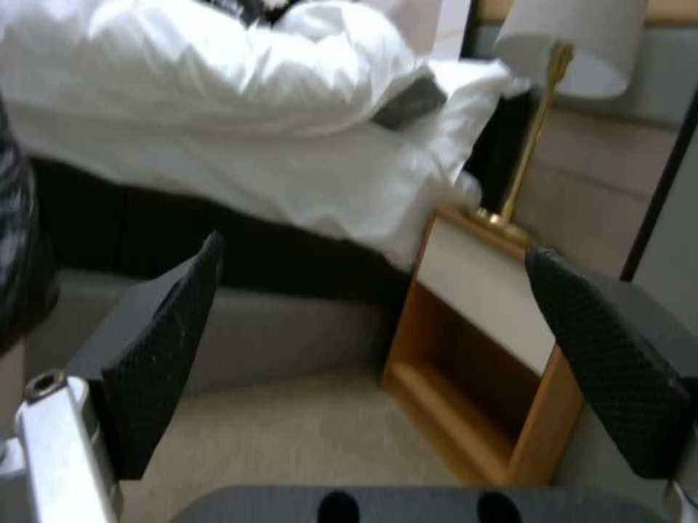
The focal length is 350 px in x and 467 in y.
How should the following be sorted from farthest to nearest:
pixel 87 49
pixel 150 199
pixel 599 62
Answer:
1. pixel 599 62
2. pixel 150 199
3. pixel 87 49

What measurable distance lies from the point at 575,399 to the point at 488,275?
0.292m

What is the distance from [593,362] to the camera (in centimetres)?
8.9

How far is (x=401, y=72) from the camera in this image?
758 millimetres

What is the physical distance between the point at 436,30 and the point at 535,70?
1.255 ft

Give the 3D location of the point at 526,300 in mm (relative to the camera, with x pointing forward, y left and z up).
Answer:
(689, -351, -52)

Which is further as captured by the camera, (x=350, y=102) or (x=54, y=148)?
(x=350, y=102)

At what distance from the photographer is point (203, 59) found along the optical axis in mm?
513

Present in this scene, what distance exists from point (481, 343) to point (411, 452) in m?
0.362

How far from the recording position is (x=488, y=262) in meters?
0.757

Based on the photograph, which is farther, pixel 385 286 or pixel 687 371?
pixel 385 286

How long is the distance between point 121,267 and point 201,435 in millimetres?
263

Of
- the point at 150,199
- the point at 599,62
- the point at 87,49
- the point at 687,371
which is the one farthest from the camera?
the point at 599,62

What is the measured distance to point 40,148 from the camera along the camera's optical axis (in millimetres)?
472

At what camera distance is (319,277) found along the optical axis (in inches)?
32.26

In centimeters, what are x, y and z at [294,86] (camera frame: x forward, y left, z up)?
(59.8, 9.1, 22.9)

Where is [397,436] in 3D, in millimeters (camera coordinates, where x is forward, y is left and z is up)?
(839, -118, -306)

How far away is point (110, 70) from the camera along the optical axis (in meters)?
0.456

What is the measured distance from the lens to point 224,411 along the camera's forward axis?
0.709m

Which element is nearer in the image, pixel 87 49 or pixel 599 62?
pixel 87 49

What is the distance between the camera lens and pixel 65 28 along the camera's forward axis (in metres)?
0.422

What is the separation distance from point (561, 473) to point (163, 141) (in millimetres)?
997

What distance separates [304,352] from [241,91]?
48.9cm
